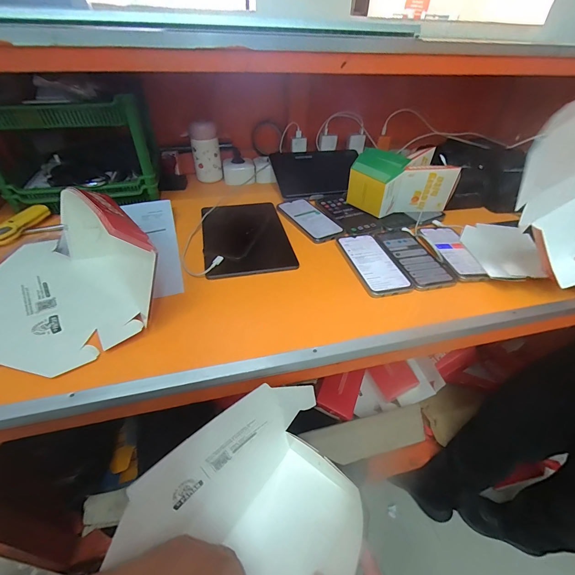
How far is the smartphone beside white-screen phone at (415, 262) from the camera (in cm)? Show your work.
Edges: (384, 232), (439, 287)
True span across the line of sight ≈ 14.7 cm
Apparent span = √((439 − 384)² + (287 − 232)²) = 78 px
Focal length ≈ 300 px
Depth = focal length × true span / apparent span = 300 × 14.7 / 78 = 56.5 cm
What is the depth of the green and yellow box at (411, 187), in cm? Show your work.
Edges: (348, 181), (457, 183)
True span across the line of sight ≈ 24.0 cm
Apparent span = √((457 − 348)² + (183 − 181)²) = 109 px
Depth = focal length × true span / apparent span = 300 × 24.0 / 109 = 66.1 cm
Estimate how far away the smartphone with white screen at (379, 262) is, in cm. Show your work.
Edges: (346, 236), (394, 293)
True span across the line of sight ≈ 13.5 cm
Apparent span = √((394 − 346)² + (293 − 236)²) = 75 px
Depth = focal length × true span / apparent span = 300 × 13.5 / 75 = 54.0 cm
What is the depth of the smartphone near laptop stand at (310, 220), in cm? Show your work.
Edges: (286, 201), (333, 237)
True span across the line of sight ≈ 13.0 cm
Apparent span = √((333 − 286)² + (237 − 201)²) = 59 px
Depth = focal length × true span / apparent span = 300 × 13.0 / 59 = 66.1 cm
